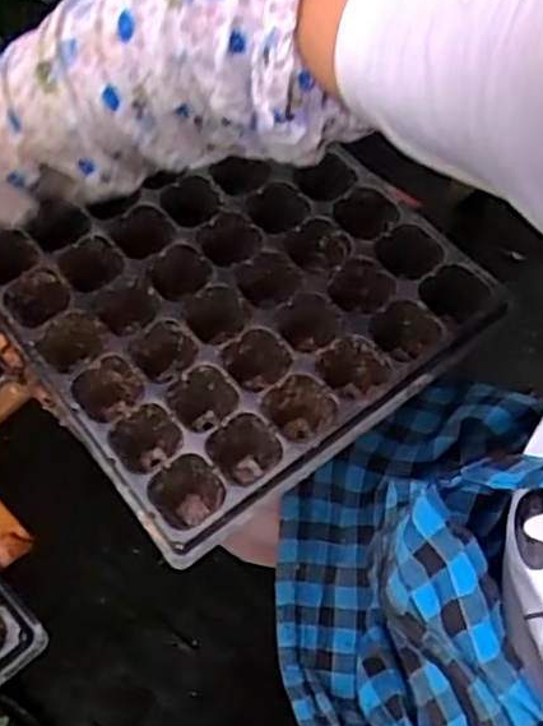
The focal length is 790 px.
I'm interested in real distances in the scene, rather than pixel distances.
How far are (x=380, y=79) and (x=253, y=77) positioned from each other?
0.068m

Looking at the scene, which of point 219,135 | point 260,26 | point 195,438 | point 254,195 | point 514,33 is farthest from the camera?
point 254,195

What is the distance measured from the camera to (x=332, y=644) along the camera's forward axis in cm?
55.5

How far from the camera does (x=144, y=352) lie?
51.7 cm

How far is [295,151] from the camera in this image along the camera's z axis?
0.372 m

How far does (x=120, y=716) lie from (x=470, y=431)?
20.28 inches

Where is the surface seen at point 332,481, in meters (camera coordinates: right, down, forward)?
(0.043, 0.085, 0.560)

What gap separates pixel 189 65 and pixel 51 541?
26.12 inches

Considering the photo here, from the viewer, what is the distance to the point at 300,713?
50.1cm

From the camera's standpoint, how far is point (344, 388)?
531mm

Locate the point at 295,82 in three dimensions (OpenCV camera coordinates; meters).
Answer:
(0.009, -0.118, 0.342)

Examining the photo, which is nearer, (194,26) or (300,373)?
(194,26)

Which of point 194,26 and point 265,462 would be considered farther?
point 265,462

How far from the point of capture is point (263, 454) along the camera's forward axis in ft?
1.620

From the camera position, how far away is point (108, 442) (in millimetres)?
470

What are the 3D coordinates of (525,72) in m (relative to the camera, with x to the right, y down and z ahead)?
(0.081, -0.093, 0.264)

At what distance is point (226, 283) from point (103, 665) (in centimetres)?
51.7

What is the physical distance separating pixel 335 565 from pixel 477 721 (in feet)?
0.701

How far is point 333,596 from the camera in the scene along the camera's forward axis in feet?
1.857

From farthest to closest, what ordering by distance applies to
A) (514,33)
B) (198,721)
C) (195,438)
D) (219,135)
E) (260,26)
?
(198,721), (195,438), (219,135), (260,26), (514,33)

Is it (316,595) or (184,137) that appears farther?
(316,595)

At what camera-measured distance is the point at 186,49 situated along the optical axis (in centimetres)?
34.4

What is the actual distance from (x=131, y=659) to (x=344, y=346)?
1.700ft
